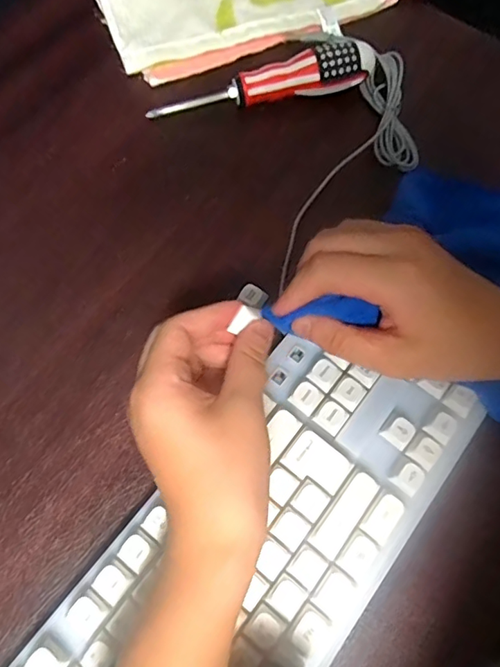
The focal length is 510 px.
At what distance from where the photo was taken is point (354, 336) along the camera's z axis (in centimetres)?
25.6

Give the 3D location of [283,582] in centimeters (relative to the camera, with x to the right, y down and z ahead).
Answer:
(1.8, 13.3, 27.3)

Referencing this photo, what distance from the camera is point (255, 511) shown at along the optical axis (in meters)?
0.227

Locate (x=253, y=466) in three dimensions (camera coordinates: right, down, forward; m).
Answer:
(0.001, 0.060, 0.231)

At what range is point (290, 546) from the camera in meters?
0.280

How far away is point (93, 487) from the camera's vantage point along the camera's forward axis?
0.309 metres

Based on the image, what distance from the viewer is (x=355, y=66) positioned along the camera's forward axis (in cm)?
40.3

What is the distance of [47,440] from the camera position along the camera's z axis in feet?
1.047

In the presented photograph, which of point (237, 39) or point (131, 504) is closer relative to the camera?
point (131, 504)

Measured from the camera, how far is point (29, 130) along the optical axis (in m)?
0.420

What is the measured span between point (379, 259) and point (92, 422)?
0.204 m

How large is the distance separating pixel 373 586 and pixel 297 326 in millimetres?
146

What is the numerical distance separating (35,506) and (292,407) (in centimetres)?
16.3

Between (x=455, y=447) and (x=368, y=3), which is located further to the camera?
(x=368, y=3)

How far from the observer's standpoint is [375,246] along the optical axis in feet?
0.810

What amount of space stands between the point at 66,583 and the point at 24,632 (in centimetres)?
3.1

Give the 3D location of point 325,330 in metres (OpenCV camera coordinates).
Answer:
(0.039, -0.001, 0.262)

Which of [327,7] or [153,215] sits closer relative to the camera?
[153,215]

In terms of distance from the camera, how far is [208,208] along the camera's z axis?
39.5 cm

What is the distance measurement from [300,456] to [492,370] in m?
0.113

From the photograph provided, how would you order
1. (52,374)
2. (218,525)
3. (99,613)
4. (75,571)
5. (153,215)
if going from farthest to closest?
(153,215) → (52,374) → (75,571) → (99,613) → (218,525)

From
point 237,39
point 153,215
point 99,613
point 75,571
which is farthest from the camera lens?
point 237,39
